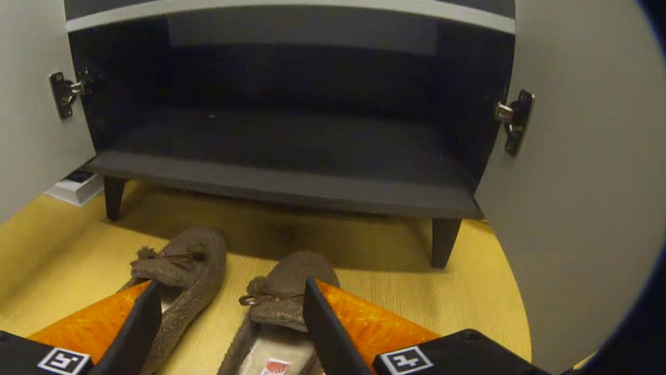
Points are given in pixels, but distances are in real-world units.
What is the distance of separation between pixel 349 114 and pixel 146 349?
445mm

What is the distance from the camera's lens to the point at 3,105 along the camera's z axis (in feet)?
0.433

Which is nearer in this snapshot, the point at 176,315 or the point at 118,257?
the point at 176,315

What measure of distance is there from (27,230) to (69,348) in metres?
0.432

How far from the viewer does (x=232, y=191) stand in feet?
0.899

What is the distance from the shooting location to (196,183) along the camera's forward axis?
270 mm

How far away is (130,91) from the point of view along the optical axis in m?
0.333

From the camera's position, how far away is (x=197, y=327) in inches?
9.88

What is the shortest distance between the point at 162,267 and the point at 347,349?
0.197 meters

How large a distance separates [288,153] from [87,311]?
0.281 m

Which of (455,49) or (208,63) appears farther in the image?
(208,63)

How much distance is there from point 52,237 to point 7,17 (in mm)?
352

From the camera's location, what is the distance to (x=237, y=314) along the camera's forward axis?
0.275 m

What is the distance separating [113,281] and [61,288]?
0.238 feet

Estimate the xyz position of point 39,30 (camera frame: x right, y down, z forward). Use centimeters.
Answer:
(-27.9, -18.3, 14.6)

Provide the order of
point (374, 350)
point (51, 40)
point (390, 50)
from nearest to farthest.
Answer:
point (374, 350)
point (51, 40)
point (390, 50)

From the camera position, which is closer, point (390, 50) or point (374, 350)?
point (374, 350)

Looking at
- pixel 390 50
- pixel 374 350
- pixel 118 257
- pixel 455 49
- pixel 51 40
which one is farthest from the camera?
pixel 390 50

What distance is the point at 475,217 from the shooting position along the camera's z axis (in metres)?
0.293

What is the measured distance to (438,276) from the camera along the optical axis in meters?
0.362

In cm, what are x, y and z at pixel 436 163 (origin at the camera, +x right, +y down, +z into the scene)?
(13.1, -2.9, 35.7)

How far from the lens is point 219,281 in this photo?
0.282m

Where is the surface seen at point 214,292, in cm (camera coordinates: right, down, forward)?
(-11.3, 12.6, 27.4)
